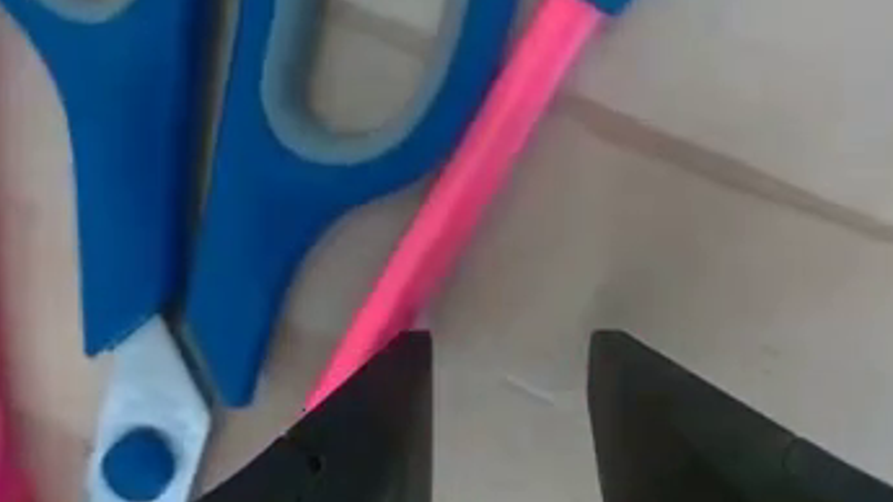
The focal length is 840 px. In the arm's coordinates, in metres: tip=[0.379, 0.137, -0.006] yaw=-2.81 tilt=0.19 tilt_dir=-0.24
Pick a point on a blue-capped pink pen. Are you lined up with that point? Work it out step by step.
Blue-capped pink pen: pixel (513, 117)
Spot straight below the gripper: (516, 346)
Gap right in the picture: about -0.001 m
Gap up in the picture: about 0.032 m
Picture right, in the arm's axes = (cos(yaw), sin(yaw)) = (cos(-2.81), sin(-2.81)) = (-0.946, -0.326)
Picture up, in the arm's axes = (-sin(yaw), cos(yaw)) = (0.326, -0.946)
Move = gap right * picture right + gap up * picture up = -0.001 * (-0.946, -0.326) + 0.032 * (0.326, -0.946) = (0.011, -0.030) m
New position = tip + move = (0.379, 0.137) + (0.011, -0.030) = (0.390, 0.107) m
Distance to move = sqrt(0.011^2 + (-0.030)^2) = 0.032 m
Lined up (within 0.02 m)? 0.032 >= 0.02, so no
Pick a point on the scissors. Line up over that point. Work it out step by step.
Scissors: pixel (133, 99)
Spot straight below the gripper: (516, 346)
Gap right in the picture: about -0.049 m
Gap up in the picture: about 0.034 m
Picture right, in the arm's axes = (cos(yaw), sin(yaw)) = (cos(-2.81), sin(-2.81)) = (-0.946, -0.326)
Picture up, in the arm's axes = (-sin(yaw), cos(yaw)) = (0.326, -0.946)
Move = gap right * picture right + gap up * picture up = -0.049 * (-0.946, -0.326) + 0.034 * (0.326, -0.946) = (0.057, -0.016) m
New position = tip + move = (0.379, 0.137) + (0.057, -0.016) = (0.436, 0.121) m
Distance to move = sqrt(0.057^2 + (-0.016)^2) = 0.059 m
Lined up to begin with (within 0.02 m)? 0.059 >= 0.02, so no
